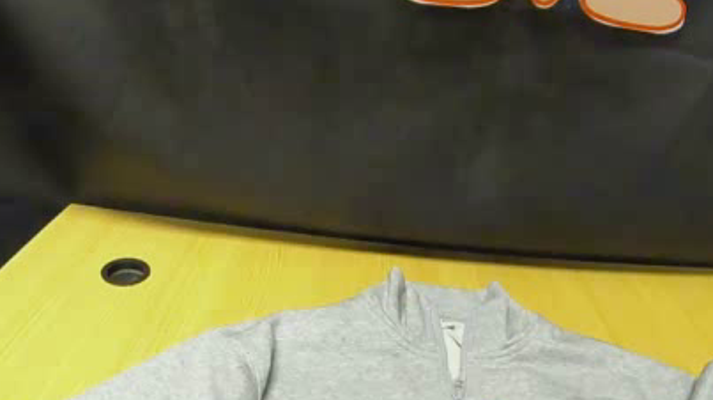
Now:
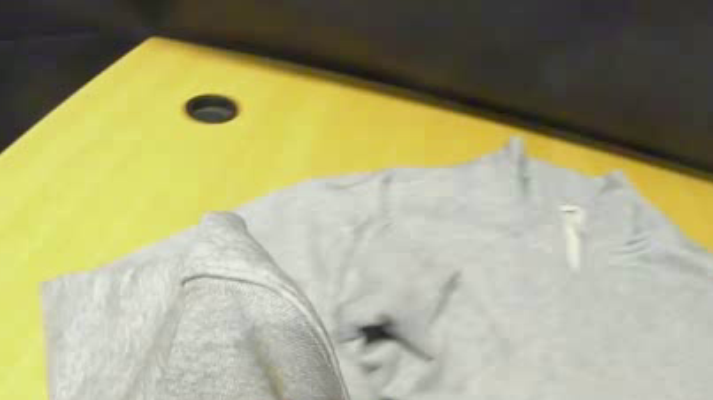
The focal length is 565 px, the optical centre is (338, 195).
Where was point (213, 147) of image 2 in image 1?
[128, 306]
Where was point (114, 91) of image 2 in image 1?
[40, 259]
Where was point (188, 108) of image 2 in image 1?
[105, 272]
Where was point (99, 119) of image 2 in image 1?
[29, 284]
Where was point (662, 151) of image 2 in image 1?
[548, 249]
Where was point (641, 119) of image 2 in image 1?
[519, 225]
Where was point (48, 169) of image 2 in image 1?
out of view
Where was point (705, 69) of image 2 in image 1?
[570, 169]
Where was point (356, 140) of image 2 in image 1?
[254, 285]
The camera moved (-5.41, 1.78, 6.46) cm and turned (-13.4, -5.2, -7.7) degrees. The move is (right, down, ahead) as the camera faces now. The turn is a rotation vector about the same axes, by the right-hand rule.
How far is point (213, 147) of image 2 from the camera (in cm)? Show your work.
In image 1: (128, 306)
Lens distortion: too large to triangulate
Depth ≈ 46.3 cm
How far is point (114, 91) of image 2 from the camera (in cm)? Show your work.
In image 1: (40, 259)
Lens distortion: too large to triangulate
Depth ≈ 51.2 cm
